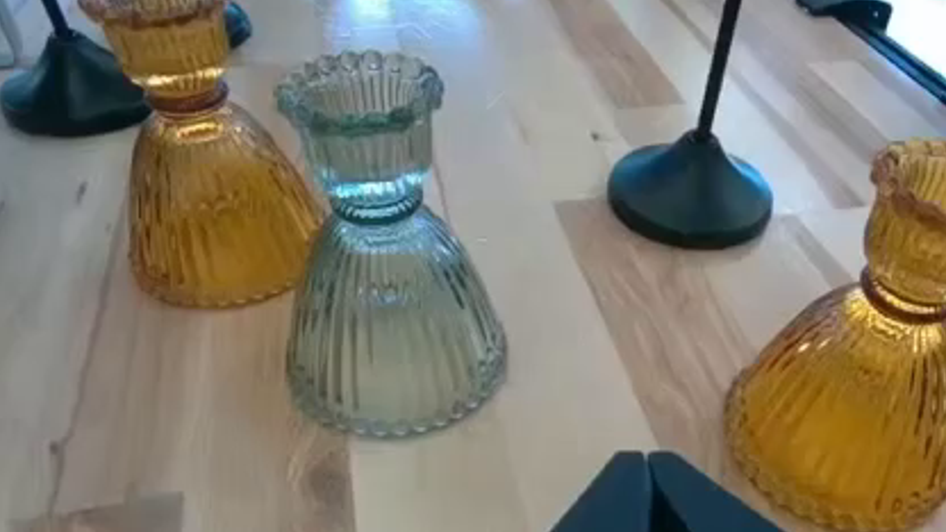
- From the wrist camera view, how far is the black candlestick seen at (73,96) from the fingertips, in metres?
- 0.36 m
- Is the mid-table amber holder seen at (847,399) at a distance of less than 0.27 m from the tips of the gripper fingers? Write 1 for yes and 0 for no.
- 1
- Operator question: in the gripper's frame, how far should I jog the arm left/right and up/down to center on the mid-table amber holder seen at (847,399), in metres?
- right by 0.06 m, down by 0.02 m
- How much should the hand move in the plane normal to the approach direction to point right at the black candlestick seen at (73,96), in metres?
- left by 0.24 m, up by 0.06 m
